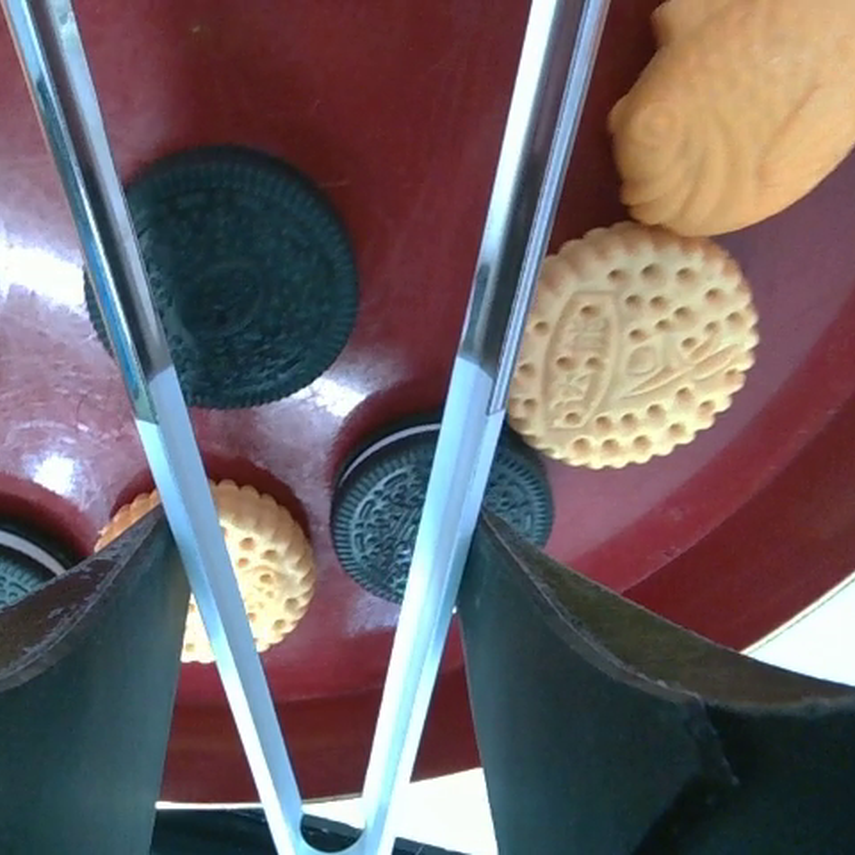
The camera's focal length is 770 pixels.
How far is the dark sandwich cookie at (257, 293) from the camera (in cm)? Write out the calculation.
Physical span ≈ 4.3 cm
Opposite edges: (217, 146), (286, 397)
Apparent span = √((286 − 217)² + (397 − 146)²) = 260 px
Distance = focal length × physical span / apparent span = 770 × 4.3 / 260 = 12.7 cm
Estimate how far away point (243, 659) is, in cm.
14.5
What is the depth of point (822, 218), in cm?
13.6
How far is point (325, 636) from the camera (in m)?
0.19
